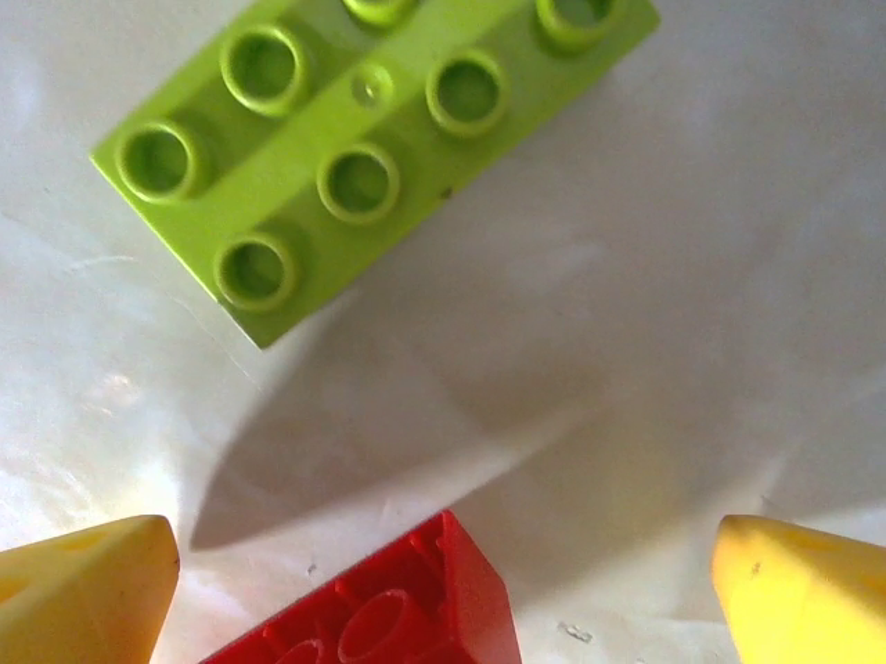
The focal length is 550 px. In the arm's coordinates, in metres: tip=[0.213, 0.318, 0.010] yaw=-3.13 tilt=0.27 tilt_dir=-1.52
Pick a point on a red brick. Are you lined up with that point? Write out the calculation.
Red brick: at (374, 610)
Going straight down, the gripper lands at: (446, 543)
Error right in the picture ≈ -0.010 m
Error up in the picture ≈ 0.001 m
Picture right, in the arm's axes = (cos(yaw), sin(yaw)) = (cos(-3.13), sin(-3.13)) = (-1.000, -0.012)
Picture up, in the arm's axes = (-sin(yaw), cos(yaw)) = (0.012, -1.000)
Move = error right × picture right + error up × picture up = -0.010 × (-1.000, -0.012) + 0.001 × (0.012, -1.000) = (0.010, -0.001) m
New position = tip + move = (0.213, 0.318) + (0.010, -0.001) = (0.223, 0.317) m
Length of the move = √(0.010² + (-0.001)²) = 0.010 m
Lined up (within 0.02 m)? 0.010 < 0.02, so yes
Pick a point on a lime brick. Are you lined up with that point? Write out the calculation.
Lime brick: at (360, 152)
Going straight down, the gripper lands at: (446, 543)
Error right in the picture ≈ -0.010 m
Error up in the picture ≈ 0.061 m
Picture right, in the arm's axes = (cos(yaw), sin(yaw)) = (cos(-3.13), sin(-3.13)) = (-1.000, -0.012)
Picture up, in the arm's axes = (-sin(yaw), cos(yaw)) = (0.012, -1.000)
Move = error right × picture right + error up × picture up = -0.010 × (-1.000, -0.012) + 0.061 × (0.012, -1.000) = (0.011, -0.061) m
New position = tip + move = (0.213, 0.318) + (0.011, -0.061) = (0.224, 0.257) m
Length of the move = √(0.011² + (-0.061)²) = 0.062 m
Lined up (within 0.02 m)? 0.062 ≥ 0.02, so no
